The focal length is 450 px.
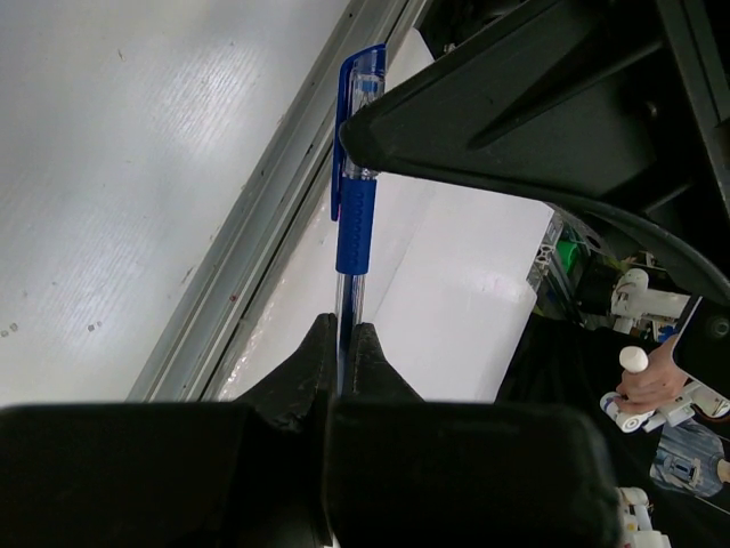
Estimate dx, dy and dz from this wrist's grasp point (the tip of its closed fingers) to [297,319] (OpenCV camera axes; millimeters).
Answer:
(-54, 19, 246)

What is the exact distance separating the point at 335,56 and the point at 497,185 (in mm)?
296

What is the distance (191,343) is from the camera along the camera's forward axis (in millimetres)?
330

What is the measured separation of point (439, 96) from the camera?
11.4 centimetres

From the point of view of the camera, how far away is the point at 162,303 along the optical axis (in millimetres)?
305

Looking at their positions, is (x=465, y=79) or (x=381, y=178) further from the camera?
(x=381, y=178)

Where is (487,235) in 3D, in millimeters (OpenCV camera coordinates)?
(176, -61, 643)

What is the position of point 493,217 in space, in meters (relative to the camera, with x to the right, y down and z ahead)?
(0.184, -0.087, 0.644)

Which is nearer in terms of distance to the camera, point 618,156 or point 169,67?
point 618,156

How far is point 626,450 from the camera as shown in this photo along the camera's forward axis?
0.897 meters

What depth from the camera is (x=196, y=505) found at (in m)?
0.034

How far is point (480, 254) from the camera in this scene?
2.107 ft

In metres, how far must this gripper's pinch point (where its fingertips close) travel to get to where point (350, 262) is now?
0.027

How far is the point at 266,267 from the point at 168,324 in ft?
0.298

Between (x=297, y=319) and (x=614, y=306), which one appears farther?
(x=614, y=306)

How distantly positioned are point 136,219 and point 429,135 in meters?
0.227

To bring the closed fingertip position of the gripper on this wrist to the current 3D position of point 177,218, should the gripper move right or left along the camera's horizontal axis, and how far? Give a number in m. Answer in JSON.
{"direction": "left", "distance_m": 0.119}

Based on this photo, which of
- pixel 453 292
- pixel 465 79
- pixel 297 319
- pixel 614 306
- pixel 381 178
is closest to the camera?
pixel 465 79

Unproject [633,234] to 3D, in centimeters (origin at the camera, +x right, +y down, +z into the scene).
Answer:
(7.9, -1.3, 13.0)

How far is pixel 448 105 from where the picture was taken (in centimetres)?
11.5

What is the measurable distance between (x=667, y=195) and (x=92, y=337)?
30.2 cm

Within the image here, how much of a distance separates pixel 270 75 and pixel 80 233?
16.9cm

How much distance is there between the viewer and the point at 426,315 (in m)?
0.571

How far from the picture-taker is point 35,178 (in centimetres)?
23.5

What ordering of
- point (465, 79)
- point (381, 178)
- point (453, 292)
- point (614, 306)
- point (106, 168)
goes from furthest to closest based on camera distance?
point (614, 306)
point (453, 292)
point (381, 178)
point (106, 168)
point (465, 79)

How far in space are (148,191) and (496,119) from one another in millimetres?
236

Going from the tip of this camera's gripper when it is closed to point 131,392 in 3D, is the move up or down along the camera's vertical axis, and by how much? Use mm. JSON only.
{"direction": "down", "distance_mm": 61}
